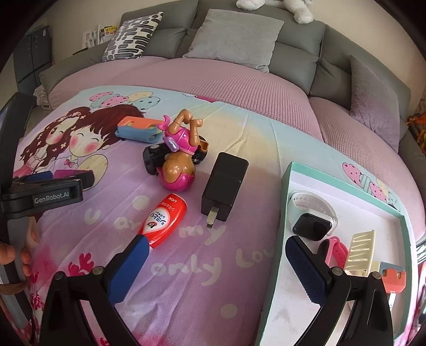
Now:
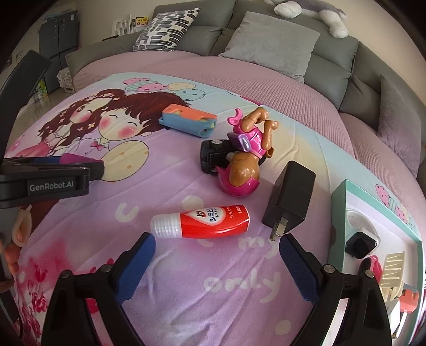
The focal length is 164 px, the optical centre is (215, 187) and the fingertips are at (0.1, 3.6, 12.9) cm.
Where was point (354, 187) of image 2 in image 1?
[304, 168]
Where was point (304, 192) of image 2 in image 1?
[232, 180]
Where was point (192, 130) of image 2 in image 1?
[142, 138]
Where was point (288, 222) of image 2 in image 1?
[219, 210]
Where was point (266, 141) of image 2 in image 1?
[193, 139]
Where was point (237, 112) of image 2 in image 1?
[165, 118]
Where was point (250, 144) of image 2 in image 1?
[176, 144]
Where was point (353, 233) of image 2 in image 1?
[300, 215]
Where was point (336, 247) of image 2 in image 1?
[280, 230]
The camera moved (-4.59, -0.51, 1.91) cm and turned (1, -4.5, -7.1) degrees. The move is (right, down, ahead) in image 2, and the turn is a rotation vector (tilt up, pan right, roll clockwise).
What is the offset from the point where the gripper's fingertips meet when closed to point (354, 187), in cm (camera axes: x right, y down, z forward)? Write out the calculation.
Match in image 1: (304, 168)
Lens distortion: too large to triangulate
Depth ≈ 14.4 cm
Right of the camera ≈ 16.6 cm
Down from the camera ≈ -0.1 cm
Offset = (right, down, depth) − fingertips = (16.6, -0.1, 14.4) − (0.1, 3.6, 12.9) = (16.5, -3.7, 1.5) cm
Would closing now pinch that exact spot? no
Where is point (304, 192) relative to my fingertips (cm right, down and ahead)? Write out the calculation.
Match in image 1: (232, 180)
Lens distortion: too large to triangulate
Depth ≈ 11.9 cm
Right of the camera ≈ 7.1 cm
Down from the camera ≈ 0.3 cm
Offset = (right, down, depth) − fingertips = (7.1, 0.3, 11.9) − (0.1, 3.6, 12.9) = (7.0, -3.3, -1.0) cm
Would closing now pinch that exact spot? no
